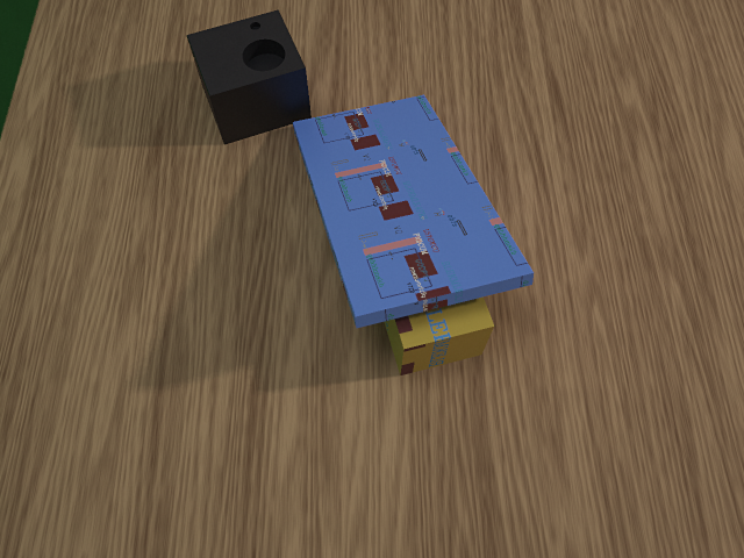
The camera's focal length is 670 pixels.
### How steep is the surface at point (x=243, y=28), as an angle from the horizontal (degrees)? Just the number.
1

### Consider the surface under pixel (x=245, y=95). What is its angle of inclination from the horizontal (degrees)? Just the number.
90

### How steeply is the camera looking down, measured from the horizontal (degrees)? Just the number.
64

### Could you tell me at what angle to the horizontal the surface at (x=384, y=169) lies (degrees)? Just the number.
19

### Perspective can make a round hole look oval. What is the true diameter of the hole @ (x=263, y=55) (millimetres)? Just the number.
27

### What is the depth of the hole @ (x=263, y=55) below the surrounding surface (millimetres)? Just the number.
12

